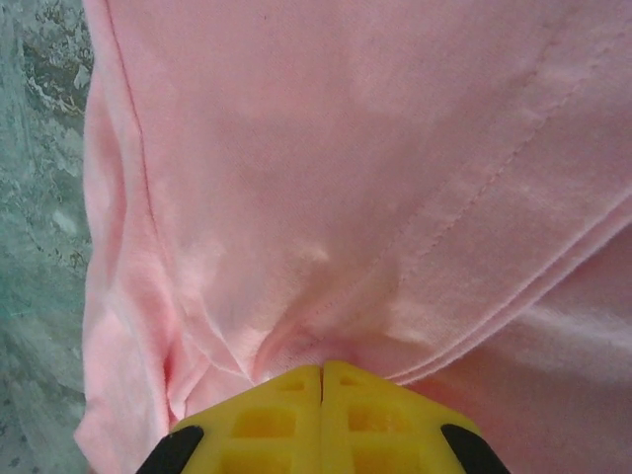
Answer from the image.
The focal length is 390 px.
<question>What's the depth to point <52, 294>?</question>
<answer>about 281 mm</answer>
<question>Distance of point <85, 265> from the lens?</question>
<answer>about 227 mm</answer>
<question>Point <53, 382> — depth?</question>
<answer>about 349 mm</answer>
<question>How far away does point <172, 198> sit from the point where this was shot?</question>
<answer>about 131 mm</answer>
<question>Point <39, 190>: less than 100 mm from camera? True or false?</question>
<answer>false</answer>
